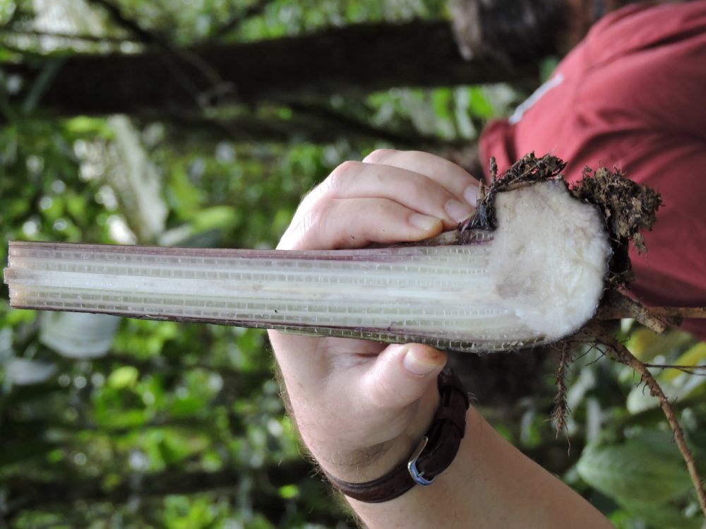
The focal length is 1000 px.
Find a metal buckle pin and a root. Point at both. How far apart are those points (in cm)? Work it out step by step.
Metal buckle pin: pixel (414, 465), depth ≈ 45.7 cm
Root: pixel (561, 390), depth ≈ 43.7 cm
Difference across the image ≈ 7.3 cm
Depth difference = 45.7 - 43.7 = 2.0 cm
Distance = √(difference across the image² + depth difference²) = √(7.3² + 2.0²) = 7.6 cm
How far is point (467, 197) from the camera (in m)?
0.45
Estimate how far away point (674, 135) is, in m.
0.61
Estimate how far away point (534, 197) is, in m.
0.42
